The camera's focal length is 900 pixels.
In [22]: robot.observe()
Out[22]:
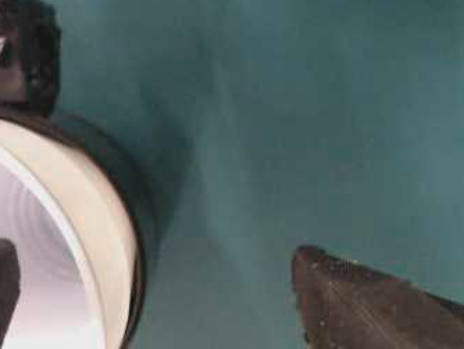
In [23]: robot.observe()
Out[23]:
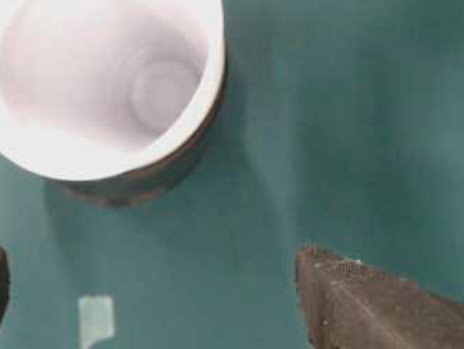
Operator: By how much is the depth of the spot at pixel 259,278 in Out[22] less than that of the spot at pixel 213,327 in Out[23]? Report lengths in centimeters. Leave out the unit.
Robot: 6.4
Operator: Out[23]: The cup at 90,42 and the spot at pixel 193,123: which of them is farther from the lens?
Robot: cup at 90,42
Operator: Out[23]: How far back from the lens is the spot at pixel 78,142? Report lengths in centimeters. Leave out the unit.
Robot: 29.8
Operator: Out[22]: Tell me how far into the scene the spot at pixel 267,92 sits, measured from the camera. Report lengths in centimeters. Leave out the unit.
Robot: 26.0
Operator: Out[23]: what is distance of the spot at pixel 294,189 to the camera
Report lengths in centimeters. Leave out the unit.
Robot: 34.3
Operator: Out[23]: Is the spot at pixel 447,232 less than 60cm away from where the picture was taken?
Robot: yes
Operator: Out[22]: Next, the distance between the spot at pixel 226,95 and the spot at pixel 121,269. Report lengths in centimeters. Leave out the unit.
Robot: 8.7
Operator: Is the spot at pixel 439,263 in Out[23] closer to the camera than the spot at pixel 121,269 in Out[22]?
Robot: no
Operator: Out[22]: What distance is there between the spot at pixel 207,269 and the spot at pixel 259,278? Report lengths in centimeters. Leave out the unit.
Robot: 1.5
